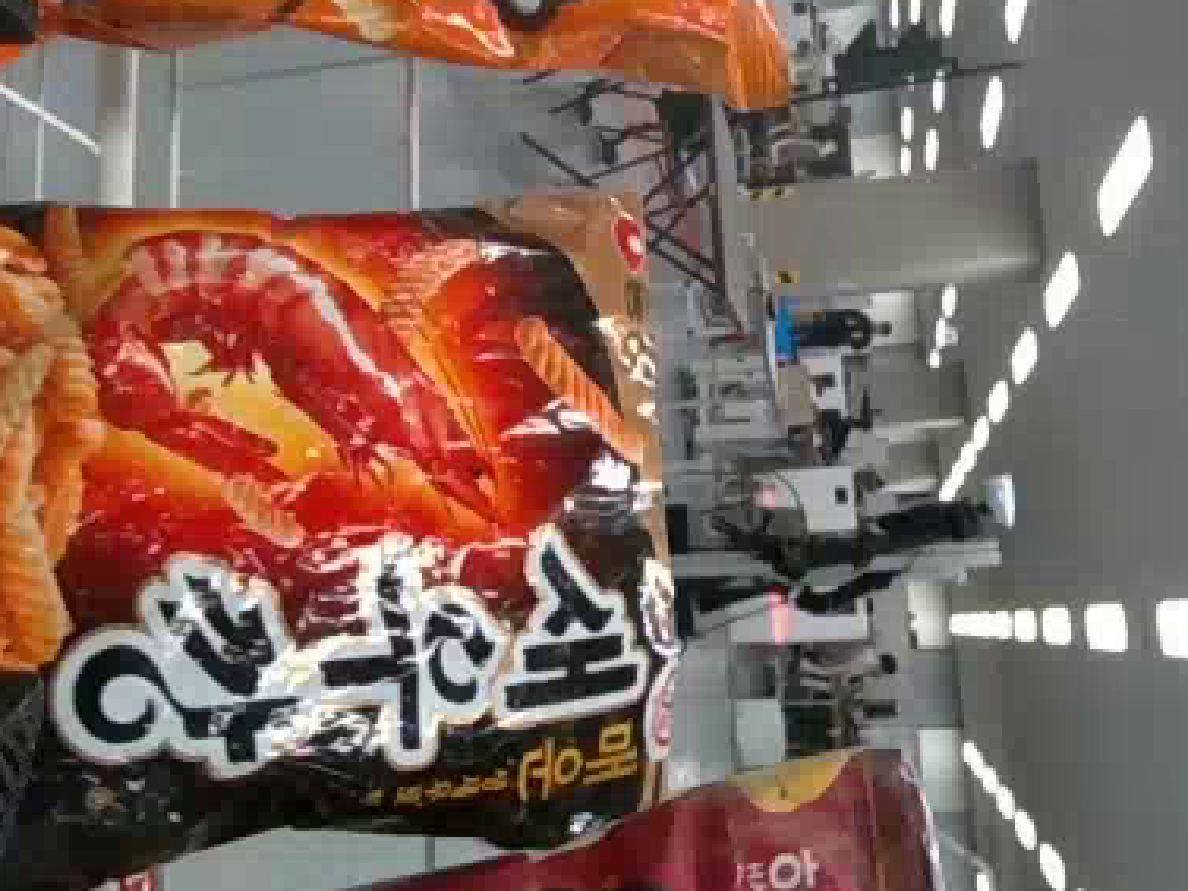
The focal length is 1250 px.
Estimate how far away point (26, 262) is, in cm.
27.4
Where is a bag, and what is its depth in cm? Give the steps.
Pixel: (304, 486)
Endpoints: (185, 847), (226, 212)
Size in pixels = √((226 − 185)² + (847 − 212)²) = 636 px
True size ≈ 13.5 cm
Distance from the camera = focal length × true size ÷ size in pixels = 1250 × 13.5 ÷ 636 = 26.5 cm
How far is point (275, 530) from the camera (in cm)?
25.6
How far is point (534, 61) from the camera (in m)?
0.312
